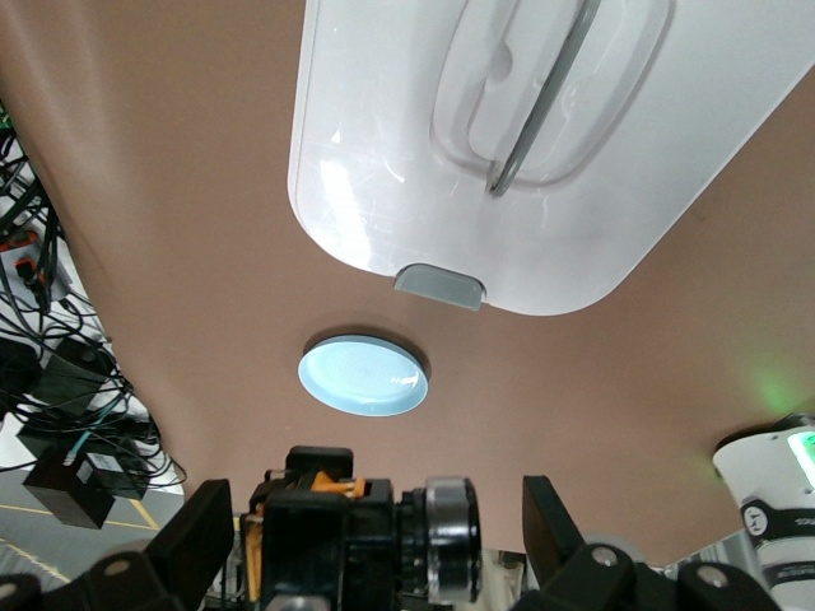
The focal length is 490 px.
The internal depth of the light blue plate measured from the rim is 1.1 cm.
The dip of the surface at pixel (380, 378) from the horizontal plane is 2 deg.
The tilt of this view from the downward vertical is 47 deg.
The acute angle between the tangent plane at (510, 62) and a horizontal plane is 11 deg.
